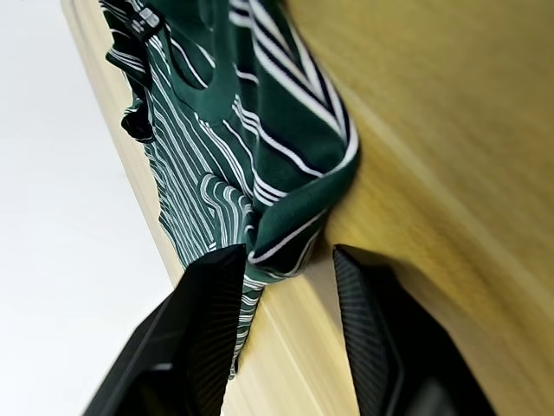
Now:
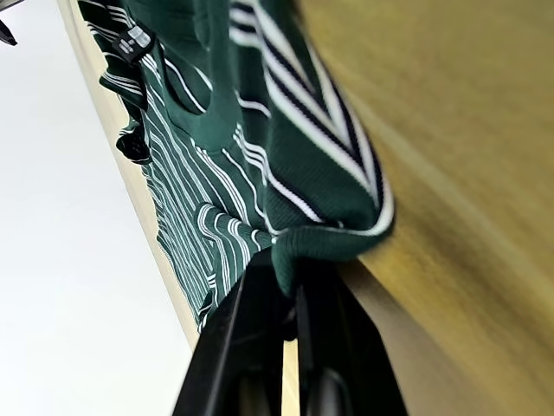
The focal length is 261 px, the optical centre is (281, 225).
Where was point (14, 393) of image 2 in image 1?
[21, 374]
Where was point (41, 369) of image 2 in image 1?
[48, 350]
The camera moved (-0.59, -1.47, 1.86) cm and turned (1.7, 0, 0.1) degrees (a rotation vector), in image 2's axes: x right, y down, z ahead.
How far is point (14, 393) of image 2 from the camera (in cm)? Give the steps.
Same point in image 1: (21, 374)
Lens distortion: too large to triangulate
Depth by eye ≈ 61.4 cm
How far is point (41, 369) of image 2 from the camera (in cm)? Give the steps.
Same point in image 1: (48, 350)
Lens distortion: small
Without the rotation = (48, 350) rotated by (-1.7, 0, -0.1) degrees = (45, 360)
Parallax in y = 360 - 369 = -9 px, too small to triangulate
Depth by eye ≈ 65.8 cm
